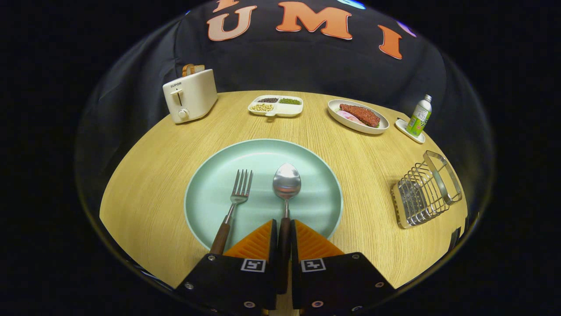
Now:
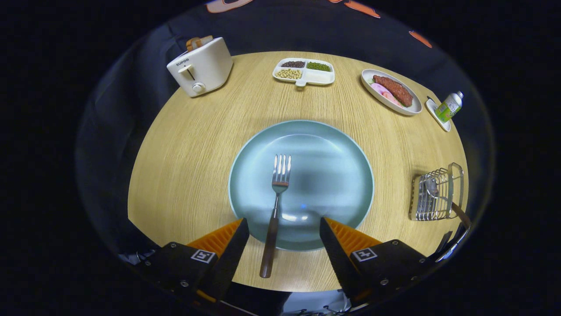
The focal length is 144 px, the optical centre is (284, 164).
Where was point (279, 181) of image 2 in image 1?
[238, 194]
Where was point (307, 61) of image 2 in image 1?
[280, 97]
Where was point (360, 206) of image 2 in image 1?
[330, 217]
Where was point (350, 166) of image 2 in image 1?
[314, 177]
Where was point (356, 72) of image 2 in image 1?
[325, 104]
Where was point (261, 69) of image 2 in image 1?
[240, 105]
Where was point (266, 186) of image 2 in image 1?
[224, 198]
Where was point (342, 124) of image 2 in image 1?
[306, 146]
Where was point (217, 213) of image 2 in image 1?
[173, 222]
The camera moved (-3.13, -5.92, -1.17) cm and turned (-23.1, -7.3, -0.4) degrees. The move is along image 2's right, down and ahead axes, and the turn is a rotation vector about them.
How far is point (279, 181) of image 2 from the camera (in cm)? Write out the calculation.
Match in image 1: (238, 194)
Lens distortion: too large to triangulate
Estimated depth ≈ 20.6 cm
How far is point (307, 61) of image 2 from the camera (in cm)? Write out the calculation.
Match in image 1: (280, 97)
Lens distortion: too large to triangulate
Estimated depth ≈ 31.9 cm
